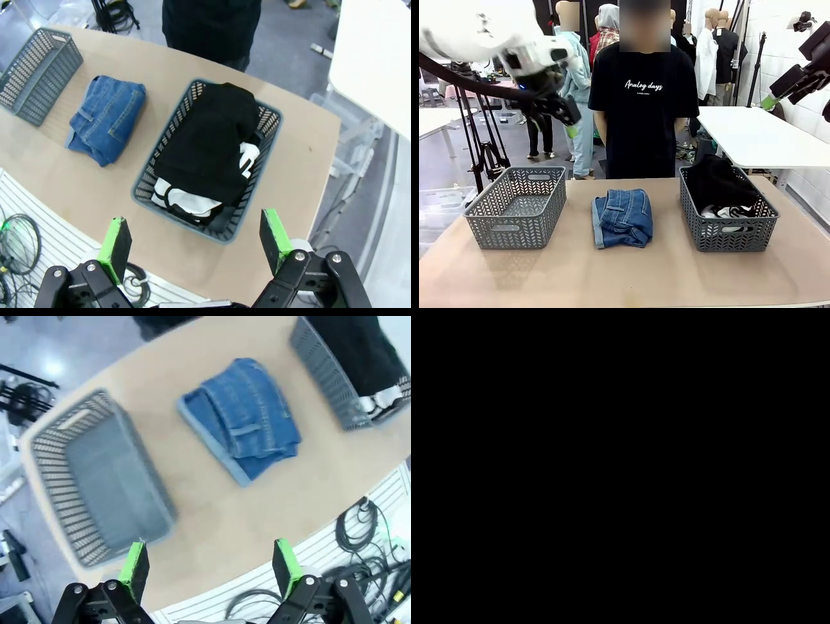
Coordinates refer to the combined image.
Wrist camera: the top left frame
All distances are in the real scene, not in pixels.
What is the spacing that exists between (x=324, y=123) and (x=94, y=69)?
28.69 inches

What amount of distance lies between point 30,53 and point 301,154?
96.0 centimetres

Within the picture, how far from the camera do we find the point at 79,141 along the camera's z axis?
22.51 inches

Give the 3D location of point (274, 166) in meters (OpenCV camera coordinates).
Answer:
(0.178, 0.018, 0.580)

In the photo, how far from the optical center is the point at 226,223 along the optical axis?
21.17 inches

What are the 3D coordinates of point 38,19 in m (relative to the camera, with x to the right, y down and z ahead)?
(-1.993, -1.678, 1.900)

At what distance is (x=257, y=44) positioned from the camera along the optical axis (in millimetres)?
1726

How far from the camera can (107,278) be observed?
0.272ft

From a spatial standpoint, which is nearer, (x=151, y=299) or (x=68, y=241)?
(x=151, y=299)

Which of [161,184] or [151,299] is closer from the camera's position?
[161,184]

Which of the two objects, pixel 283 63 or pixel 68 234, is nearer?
pixel 68 234

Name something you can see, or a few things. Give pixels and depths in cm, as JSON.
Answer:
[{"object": "jeans", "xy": [106, 119], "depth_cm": 53.6}]

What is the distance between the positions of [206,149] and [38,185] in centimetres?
53.0

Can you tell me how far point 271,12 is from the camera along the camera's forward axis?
183.6cm

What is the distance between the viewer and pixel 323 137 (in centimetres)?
59.8

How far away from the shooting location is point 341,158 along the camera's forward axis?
4.847 ft

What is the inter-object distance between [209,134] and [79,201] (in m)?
0.410

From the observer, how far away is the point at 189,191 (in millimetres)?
407
